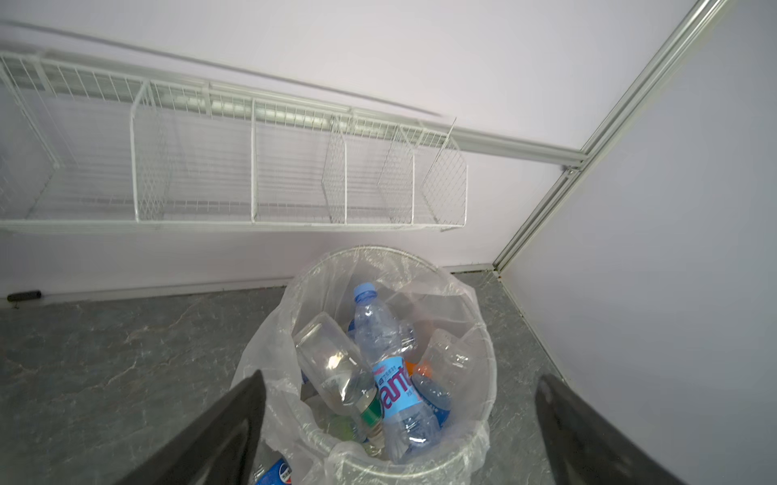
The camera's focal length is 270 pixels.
How must the light-blue label at x=395, y=388 translate in the camera frame (left/right, up/down, forward/back) to arrive where the large bottle at x=411, y=428 is?
[a] right: 2 cm, up: 3 cm, back: 1 cm
[b] right: 2 cm, down: 3 cm, back: 1 cm
b
Would you say the light-blue label is narrower than 1.9 cm?
[a] No
[b] Yes
a
